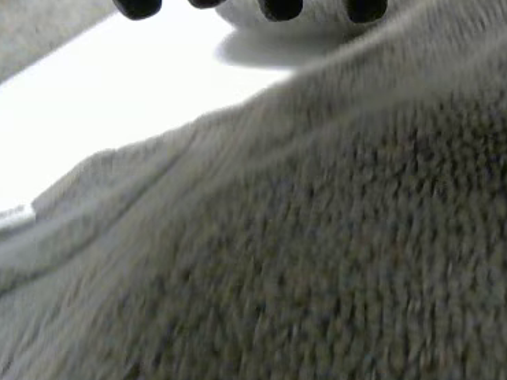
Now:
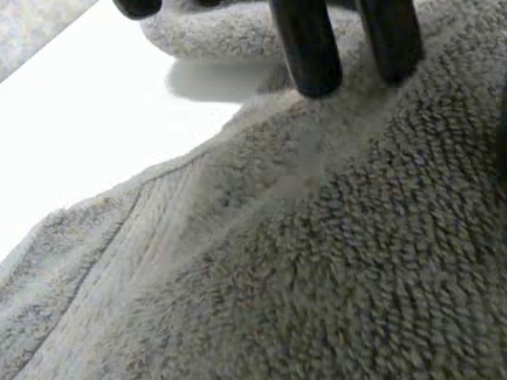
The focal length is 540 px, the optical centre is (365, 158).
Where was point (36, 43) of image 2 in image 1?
[93, 14]
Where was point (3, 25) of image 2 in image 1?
out of view
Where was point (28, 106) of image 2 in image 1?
[81, 69]
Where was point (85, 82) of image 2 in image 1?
[141, 51]
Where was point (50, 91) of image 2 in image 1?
[104, 57]
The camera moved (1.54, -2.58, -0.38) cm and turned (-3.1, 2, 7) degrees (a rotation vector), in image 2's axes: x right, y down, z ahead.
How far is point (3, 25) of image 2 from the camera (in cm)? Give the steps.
Match in image 1: out of view, so can't triangulate
Depth ≈ 55.6 cm
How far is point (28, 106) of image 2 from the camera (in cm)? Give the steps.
Match in image 1: (81, 69)
Lens distortion: small
With the camera's turn undone = (81, 69) rotated by (3.1, -2, -7) degrees = (43, 74)
Parallax in y = 74 − 106 = -32 px
Pixels from centre = 74 − 158 = -84 px
Depth = (focal length × move down − pixels from centre × move ahead) ÷ parallax = (540 × (-2.58) − (-84) × (-0.38)) ÷ (-32) = (-1393.2 − 31.92) ÷ (-32) = -1425.12 ÷ (-32) = 44.5 cm
